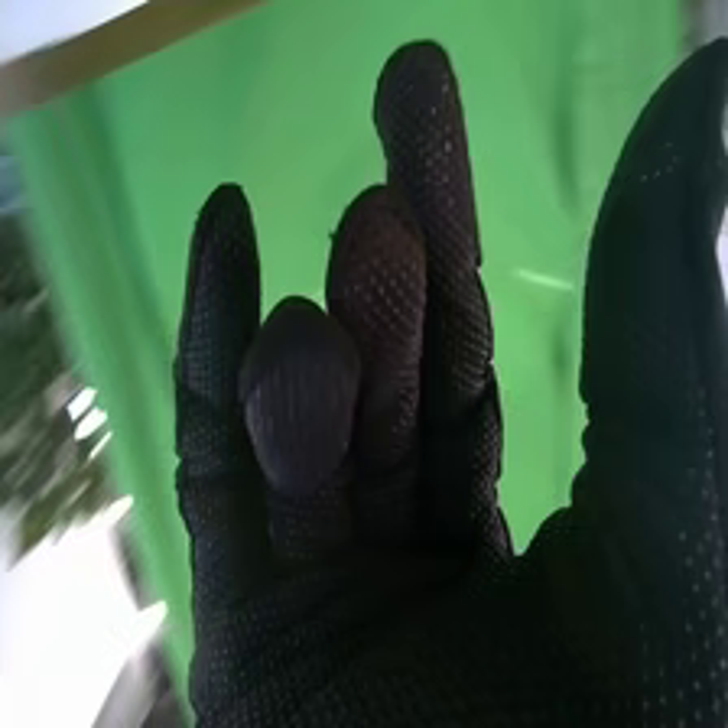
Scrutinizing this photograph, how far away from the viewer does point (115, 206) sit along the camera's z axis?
1112 millimetres

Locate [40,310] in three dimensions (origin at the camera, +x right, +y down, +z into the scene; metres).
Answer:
(-2.074, -0.183, 2.309)

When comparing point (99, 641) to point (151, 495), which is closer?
point (151, 495)

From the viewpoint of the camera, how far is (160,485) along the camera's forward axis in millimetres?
1233

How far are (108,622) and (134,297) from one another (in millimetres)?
2827

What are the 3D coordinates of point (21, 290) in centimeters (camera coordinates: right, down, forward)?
(-213.6, -24.5, 224.6)

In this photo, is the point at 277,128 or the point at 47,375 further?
the point at 47,375

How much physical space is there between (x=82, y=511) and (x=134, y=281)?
6.942 feet

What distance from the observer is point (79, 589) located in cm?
286.8

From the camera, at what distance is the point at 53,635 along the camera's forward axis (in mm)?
2636

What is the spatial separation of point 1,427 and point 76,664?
1.208 meters

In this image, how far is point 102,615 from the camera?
10.043 ft

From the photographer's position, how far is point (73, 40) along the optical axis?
28.6cm

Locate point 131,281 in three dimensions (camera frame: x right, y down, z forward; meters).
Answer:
(-0.741, -0.142, 1.145)

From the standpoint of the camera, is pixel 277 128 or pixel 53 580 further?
pixel 53 580

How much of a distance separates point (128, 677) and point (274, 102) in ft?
11.669

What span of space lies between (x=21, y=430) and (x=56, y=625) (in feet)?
2.958

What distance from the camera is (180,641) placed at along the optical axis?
1322mm

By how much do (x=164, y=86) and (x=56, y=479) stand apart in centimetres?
229.3

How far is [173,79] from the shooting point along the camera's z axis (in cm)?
108.2

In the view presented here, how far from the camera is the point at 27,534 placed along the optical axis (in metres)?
2.405
